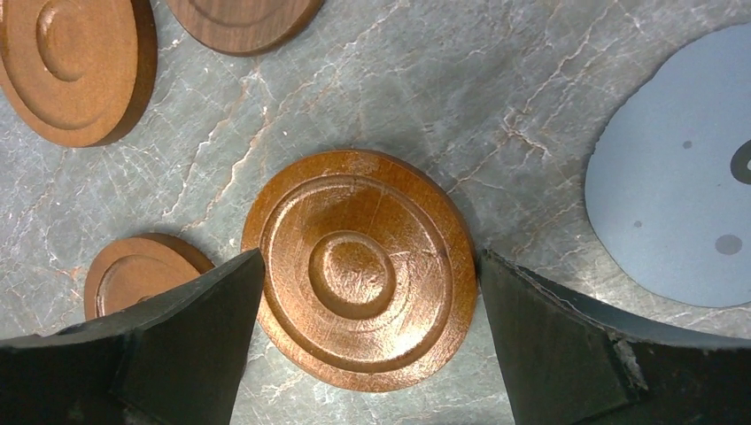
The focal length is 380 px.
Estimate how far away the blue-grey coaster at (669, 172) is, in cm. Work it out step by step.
True size ≈ 8.1 cm
Edges: (668, 60), (668, 297)
Size in the image = 297 - 60 = 237 px
Depth = focal length · true size / size in the image = 380 · 8.1 / 237 = 13.0 cm
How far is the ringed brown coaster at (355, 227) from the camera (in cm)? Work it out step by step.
True size ≈ 10.7 cm
Edges: (335, 152), (390, 390)
Size in the image = √((390 - 335)² + (390 - 152)²) = 244 px
Depth = focal length · true size / size in the image = 380 · 10.7 / 244 = 16.7 cm
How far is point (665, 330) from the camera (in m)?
0.071
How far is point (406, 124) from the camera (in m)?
0.155
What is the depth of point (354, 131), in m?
0.162
